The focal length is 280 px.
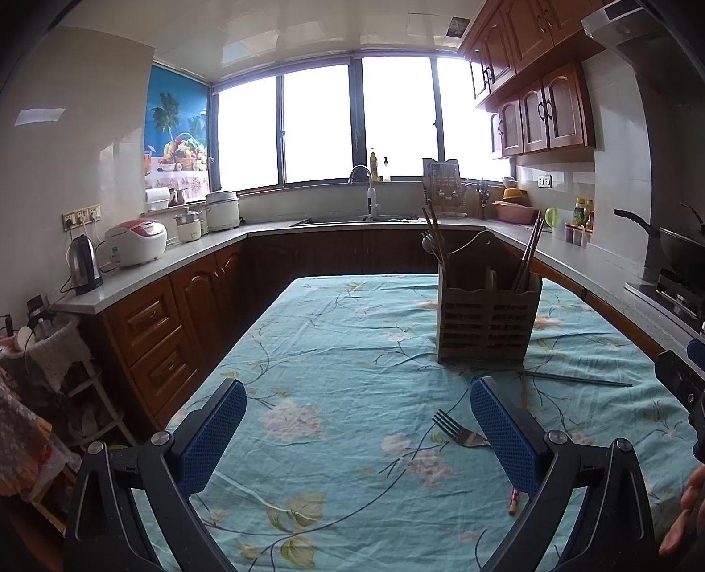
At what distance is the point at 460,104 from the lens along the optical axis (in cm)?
175.4

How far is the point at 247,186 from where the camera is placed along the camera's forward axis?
7.207 ft

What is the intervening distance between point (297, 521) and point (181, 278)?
1.120 metres

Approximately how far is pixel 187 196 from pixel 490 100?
2343 mm

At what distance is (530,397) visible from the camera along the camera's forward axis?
274mm

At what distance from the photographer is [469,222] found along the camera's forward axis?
4.979 feet

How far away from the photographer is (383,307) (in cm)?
56.0

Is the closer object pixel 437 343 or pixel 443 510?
pixel 443 510

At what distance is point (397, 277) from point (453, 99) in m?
1.949

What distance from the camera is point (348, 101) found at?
187.3cm

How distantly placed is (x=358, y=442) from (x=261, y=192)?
216.8 cm

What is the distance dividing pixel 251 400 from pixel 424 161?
1.849 m

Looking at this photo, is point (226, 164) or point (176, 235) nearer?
point (176, 235)

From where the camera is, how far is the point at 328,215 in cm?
204.8

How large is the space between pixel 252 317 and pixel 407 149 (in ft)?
5.554

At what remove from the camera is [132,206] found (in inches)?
45.93

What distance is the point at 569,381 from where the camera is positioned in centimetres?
28.3

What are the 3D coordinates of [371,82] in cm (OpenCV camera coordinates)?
(14.4, -167.7, 179.1)

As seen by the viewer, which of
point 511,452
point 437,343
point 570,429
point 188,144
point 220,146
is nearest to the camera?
point 511,452

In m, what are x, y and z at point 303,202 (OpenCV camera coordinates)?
(-0.378, -0.652, 2.049)

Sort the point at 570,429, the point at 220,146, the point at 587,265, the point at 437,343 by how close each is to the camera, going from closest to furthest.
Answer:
1. the point at 570,429
2. the point at 437,343
3. the point at 587,265
4. the point at 220,146

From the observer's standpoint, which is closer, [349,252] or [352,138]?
[349,252]

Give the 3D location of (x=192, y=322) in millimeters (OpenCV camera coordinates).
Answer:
(-722, 156, 1079)
